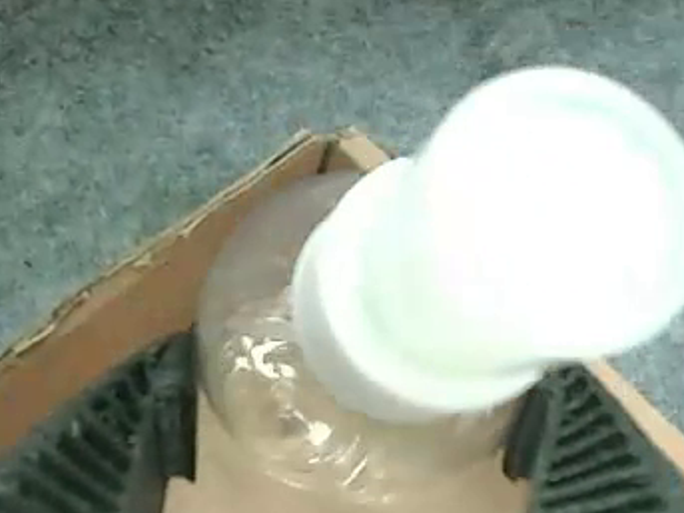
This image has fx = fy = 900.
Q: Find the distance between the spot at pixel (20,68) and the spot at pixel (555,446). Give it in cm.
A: Approximately 16.5 centimeters
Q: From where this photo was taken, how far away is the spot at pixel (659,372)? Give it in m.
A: Approximately 0.210 meters
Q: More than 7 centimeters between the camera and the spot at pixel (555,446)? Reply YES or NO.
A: YES
